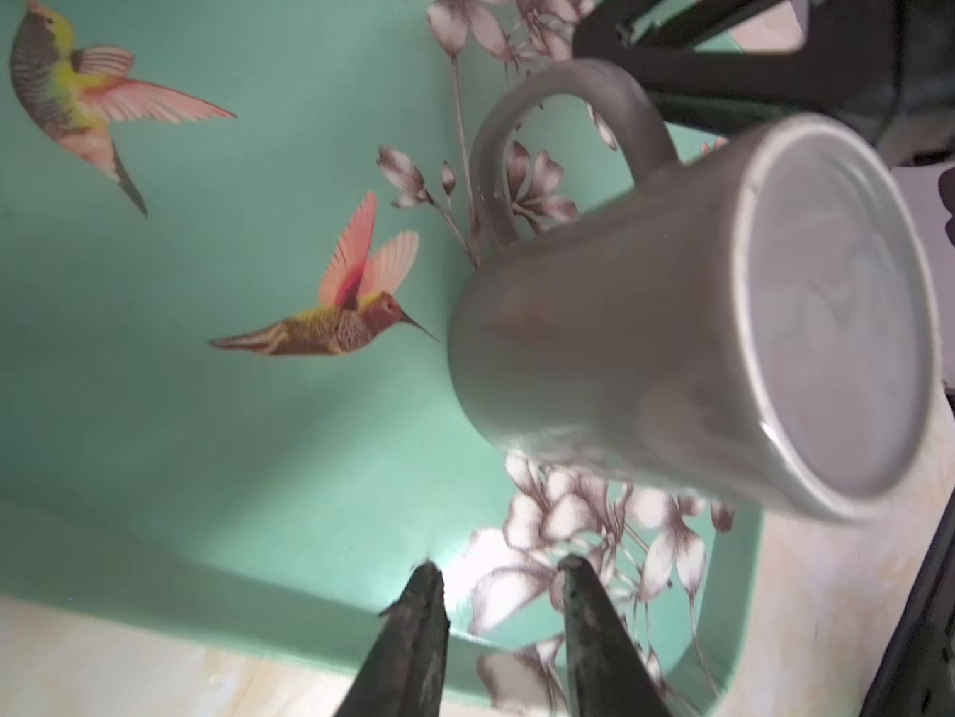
After a quarter turn to the right, which edge would the green flowered tray at 139,420 be closer to, the bottom or top?
top
Which way should the camera pan to bring the mug at 696,344 to the centre of the view, right or left?
right
Would you need to add to the green flowered tray at 139,420's x-coordinate to reach the centre's x?
yes
